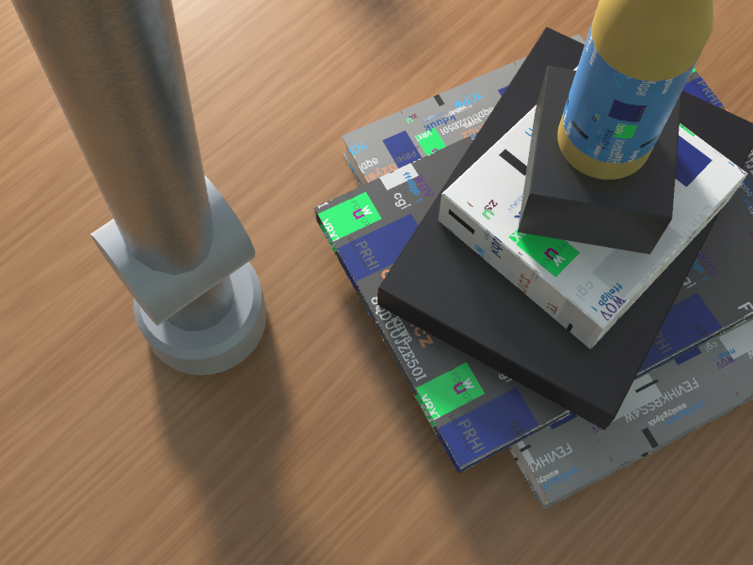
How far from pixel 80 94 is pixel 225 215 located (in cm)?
17.6

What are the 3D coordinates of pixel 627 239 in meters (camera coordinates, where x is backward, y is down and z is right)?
(-0.467, -0.020, 0.120)

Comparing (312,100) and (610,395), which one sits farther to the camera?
(312,100)

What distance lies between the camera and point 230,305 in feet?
1.72

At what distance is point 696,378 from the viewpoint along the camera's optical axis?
52.6 centimetres

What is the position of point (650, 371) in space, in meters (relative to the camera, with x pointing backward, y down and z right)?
(-0.527, 0.048, 0.148)

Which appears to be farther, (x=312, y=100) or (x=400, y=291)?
(x=312, y=100)

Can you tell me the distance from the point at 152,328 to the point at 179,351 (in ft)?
0.07

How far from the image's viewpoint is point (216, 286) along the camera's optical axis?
0.49m

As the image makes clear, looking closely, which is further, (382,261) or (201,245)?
(382,261)

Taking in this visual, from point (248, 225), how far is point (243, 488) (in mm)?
157

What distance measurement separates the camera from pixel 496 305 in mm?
500

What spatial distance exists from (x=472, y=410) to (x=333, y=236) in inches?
4.84

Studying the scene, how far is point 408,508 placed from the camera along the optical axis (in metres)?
0.52

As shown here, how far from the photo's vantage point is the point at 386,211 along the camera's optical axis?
54.8 cm

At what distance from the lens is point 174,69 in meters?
0.29

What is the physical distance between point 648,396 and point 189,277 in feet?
0.82

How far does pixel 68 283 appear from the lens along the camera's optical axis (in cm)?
57.0

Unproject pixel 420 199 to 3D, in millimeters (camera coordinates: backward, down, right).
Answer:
(-551, -47, 25)

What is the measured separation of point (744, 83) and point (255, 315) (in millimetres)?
349

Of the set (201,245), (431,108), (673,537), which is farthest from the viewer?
(431,108)

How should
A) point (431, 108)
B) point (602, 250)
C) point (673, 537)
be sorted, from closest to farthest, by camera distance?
1. point (602, 250)
2. point (673, 537)
3. point (431, 108)

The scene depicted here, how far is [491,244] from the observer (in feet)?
1.60
